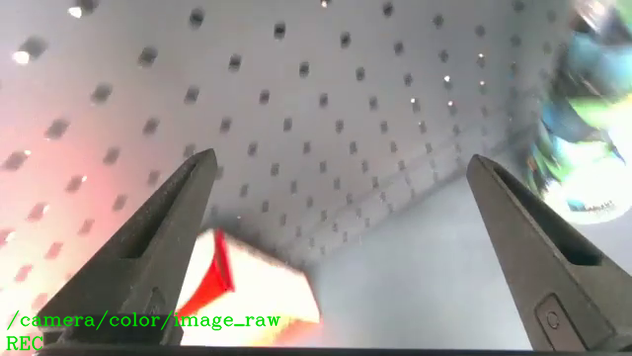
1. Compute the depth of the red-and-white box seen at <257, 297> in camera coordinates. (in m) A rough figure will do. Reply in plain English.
From the viewpoint of this photo, the red-and-white box seen at <257, 297> is 0.21 m away.
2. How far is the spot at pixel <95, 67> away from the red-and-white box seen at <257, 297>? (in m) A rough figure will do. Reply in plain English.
The vector from the spot at pixel <95, 67> to the red-and-white box seen at <257, 297> has a length of 0.15 m.
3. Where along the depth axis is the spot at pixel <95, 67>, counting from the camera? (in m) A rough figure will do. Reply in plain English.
The depth of the spot at pixel <95, 67> is 0.12 m.
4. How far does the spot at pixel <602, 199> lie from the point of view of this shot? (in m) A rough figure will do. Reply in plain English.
Measured from the camera, the spot at pixel <602, 199> is 0.22 m away.
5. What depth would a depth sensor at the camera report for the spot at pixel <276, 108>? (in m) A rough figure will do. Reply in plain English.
The distance between the lens and the spot at pixel <276, 108> is 0.17 m.
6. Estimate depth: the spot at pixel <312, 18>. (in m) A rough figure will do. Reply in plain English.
Seen from the camera, the spot at pixel <312, 18> lies at a depth of 0.15 m.
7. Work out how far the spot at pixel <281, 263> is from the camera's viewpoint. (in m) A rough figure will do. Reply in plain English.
Along the camera's viewing axis, the spot at pixel <281, 263> is 0.29 m out.
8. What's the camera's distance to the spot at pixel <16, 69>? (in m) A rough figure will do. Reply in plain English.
The range from the camera to the spot at pixel <16, 69> is 0.11 m.
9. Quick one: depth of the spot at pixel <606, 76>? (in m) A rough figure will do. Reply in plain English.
In this image, the depth of the spot at pixel <606, 76> is roughly 0.14 m.
